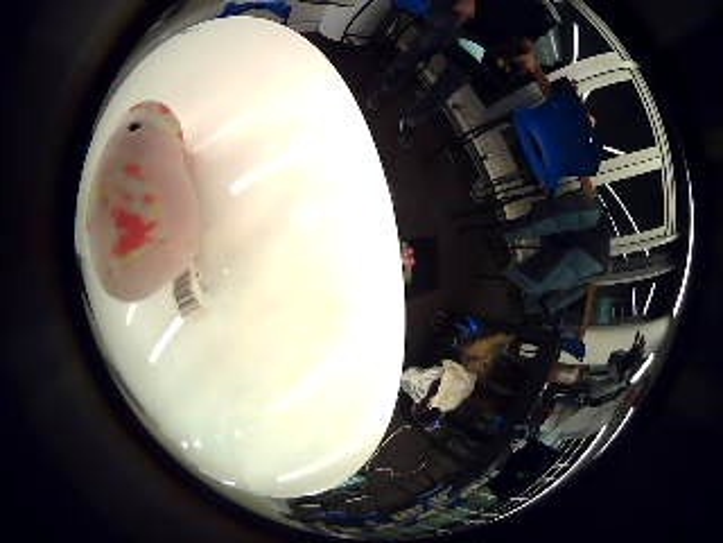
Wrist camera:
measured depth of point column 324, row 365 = 11.7 cm
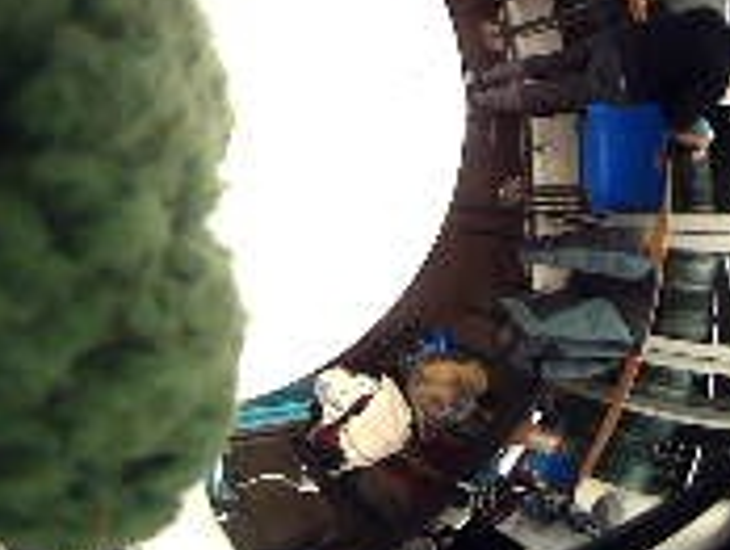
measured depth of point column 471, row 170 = 183.4 cm
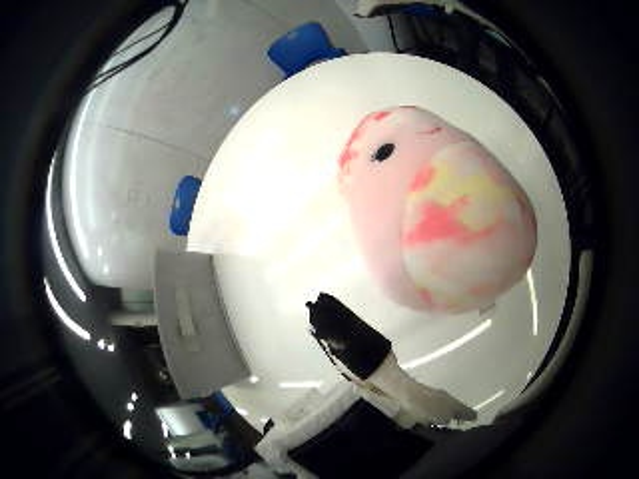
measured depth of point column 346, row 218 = 15.9 cm
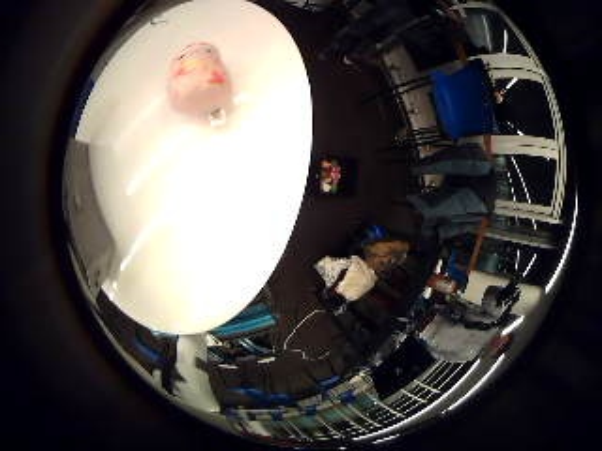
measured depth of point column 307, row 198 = 104.6 cm
